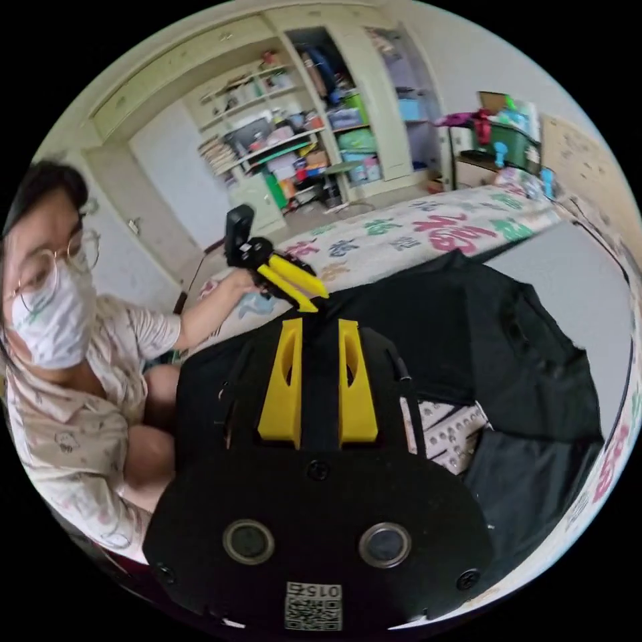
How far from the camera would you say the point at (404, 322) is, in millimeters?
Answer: 327
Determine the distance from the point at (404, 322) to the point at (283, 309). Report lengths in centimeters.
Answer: 30.2
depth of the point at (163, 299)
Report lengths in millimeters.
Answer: 1940
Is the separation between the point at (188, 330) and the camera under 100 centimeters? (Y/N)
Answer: Y
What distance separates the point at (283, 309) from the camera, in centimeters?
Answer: 49.0
